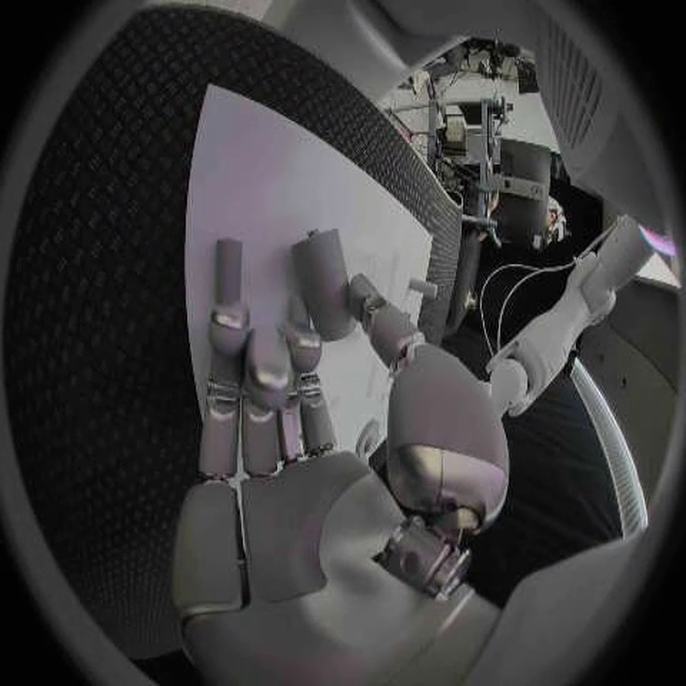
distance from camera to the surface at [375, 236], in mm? 193 millimetres
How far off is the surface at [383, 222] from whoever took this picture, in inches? 7.8 inches
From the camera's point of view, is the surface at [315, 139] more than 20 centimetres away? no
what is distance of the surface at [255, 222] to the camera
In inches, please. 4.1 inches
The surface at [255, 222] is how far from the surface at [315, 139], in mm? 72 millimetres
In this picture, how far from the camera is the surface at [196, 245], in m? 0.083 metres
